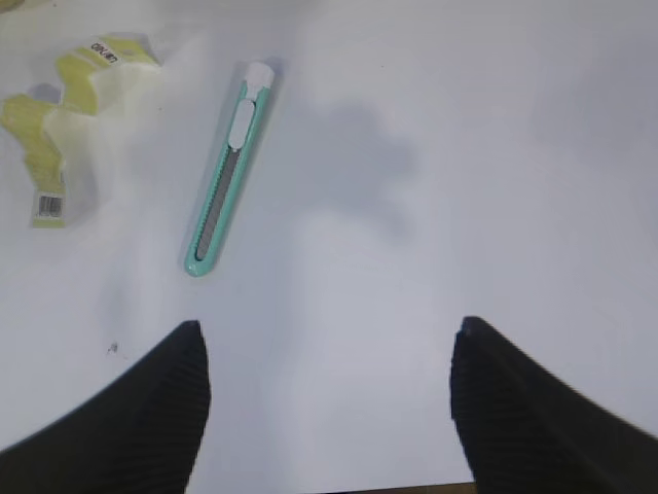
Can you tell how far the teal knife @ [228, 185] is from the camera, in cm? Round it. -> about 29 cm
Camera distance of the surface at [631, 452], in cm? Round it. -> about 7 cm
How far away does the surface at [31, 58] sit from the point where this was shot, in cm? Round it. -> about 30 cm
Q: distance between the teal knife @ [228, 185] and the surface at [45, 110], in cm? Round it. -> about 11 cm
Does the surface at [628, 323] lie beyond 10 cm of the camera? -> yes
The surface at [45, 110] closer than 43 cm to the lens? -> yes
